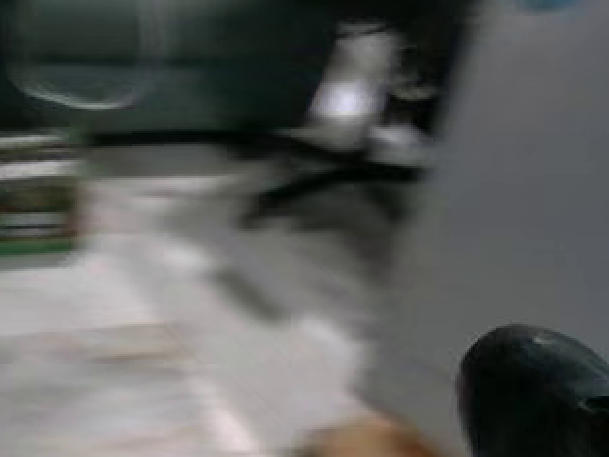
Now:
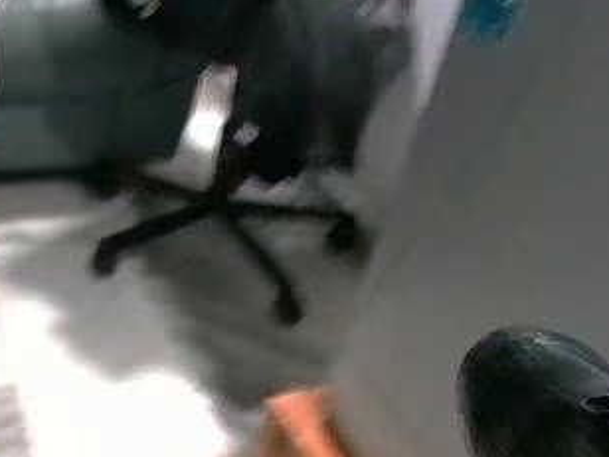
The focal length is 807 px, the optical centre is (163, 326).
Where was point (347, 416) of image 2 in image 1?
hidden
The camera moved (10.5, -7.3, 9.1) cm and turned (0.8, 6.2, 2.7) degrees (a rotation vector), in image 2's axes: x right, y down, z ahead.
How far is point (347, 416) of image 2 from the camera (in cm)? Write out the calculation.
In image 1: hidden, so can't triangulate
Depth ≈ 89.4 cm
